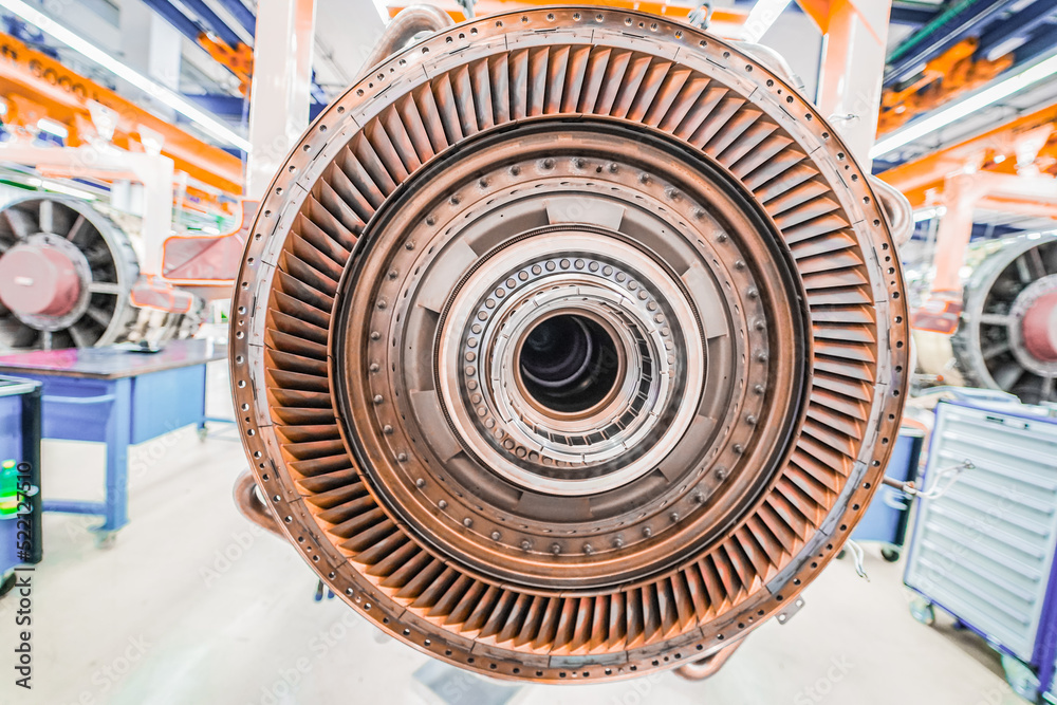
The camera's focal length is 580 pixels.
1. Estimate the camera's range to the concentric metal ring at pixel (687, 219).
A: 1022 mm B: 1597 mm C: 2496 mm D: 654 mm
A
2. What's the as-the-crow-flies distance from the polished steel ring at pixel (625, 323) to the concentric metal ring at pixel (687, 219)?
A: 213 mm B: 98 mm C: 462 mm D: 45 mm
A
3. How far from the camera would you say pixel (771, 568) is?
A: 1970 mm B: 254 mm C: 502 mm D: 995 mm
D
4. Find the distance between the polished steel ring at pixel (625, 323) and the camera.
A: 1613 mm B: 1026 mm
B
